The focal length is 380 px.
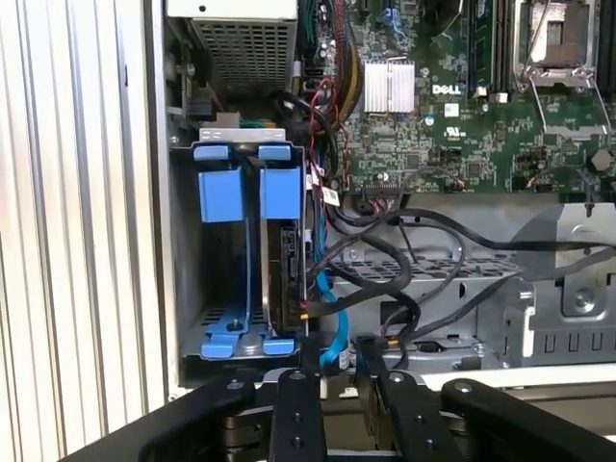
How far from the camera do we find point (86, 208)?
342 mm

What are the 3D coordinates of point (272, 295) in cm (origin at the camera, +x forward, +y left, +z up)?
(21.0, 1.9, -3.3)

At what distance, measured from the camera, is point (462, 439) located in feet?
0.325

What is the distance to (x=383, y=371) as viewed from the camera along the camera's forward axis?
0.383 ft

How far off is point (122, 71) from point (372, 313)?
0.297 meters

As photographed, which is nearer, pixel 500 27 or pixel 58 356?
pixel 500 27

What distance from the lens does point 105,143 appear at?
33.9 centimetres

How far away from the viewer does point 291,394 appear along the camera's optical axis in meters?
0.099

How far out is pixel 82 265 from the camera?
1.133 ft

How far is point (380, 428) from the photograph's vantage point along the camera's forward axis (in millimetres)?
102

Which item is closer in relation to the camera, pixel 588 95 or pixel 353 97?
pixel 353 97

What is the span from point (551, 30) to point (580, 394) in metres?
0.309

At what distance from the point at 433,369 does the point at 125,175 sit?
0.983 ft

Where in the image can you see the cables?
(520, 245)

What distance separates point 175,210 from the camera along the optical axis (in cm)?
19.8

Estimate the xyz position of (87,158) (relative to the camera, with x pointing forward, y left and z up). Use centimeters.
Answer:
(33.8, 19.7, 7.0)

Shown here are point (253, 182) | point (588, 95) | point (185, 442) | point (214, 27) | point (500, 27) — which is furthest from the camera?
point (588, 95)

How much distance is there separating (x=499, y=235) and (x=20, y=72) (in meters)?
0.456
